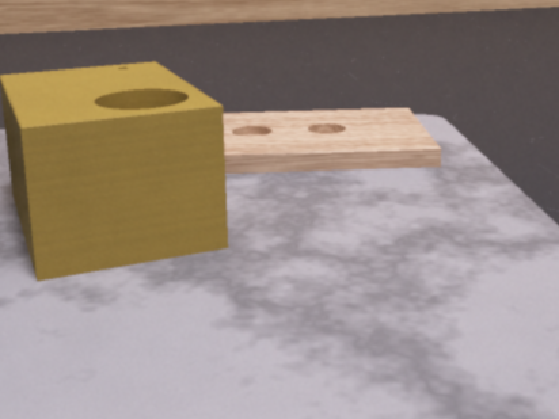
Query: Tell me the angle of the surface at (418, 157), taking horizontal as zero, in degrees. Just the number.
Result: 90
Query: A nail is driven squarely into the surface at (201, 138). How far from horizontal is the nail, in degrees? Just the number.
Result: 0
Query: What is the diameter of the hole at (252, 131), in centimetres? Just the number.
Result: 2
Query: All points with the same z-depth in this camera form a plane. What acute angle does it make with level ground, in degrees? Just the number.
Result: 69
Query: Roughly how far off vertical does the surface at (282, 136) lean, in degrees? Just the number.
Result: 90
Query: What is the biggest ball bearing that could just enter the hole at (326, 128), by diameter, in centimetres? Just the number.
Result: 2
